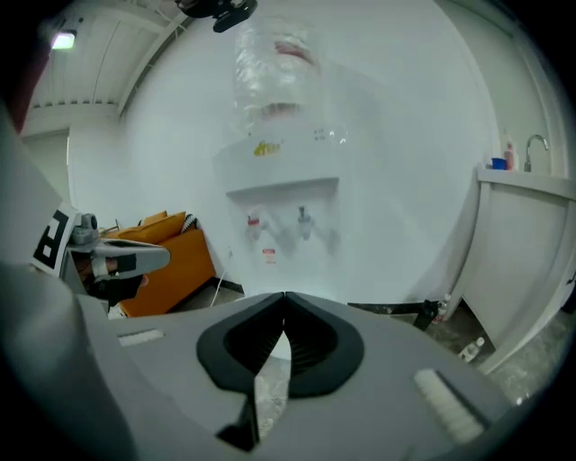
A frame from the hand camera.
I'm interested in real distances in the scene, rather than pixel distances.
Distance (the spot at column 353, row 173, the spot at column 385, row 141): 184 mm
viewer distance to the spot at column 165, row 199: 1008 mm
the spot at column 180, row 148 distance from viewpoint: 766 mm
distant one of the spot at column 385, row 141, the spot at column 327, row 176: the spot at column 385, row 141
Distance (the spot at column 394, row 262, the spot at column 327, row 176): 589 mm
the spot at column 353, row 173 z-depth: 483 mm
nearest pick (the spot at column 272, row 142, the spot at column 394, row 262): the spot at column 272, row 142
